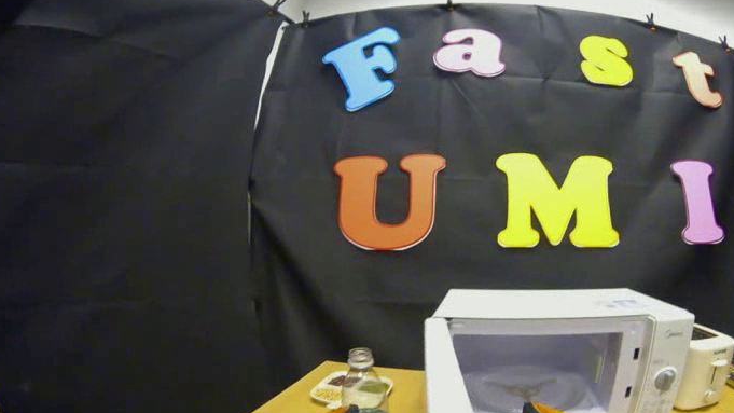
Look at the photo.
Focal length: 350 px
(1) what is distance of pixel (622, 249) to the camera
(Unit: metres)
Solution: ~0.700 m
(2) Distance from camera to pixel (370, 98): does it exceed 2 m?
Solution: No
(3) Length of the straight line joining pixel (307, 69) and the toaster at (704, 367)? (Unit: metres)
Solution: ~1.334 m
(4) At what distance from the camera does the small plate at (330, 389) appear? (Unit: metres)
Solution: ~0.579 m
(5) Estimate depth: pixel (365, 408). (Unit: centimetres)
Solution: ~32.6 cm
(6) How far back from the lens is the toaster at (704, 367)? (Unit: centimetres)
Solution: ~29.1 cm
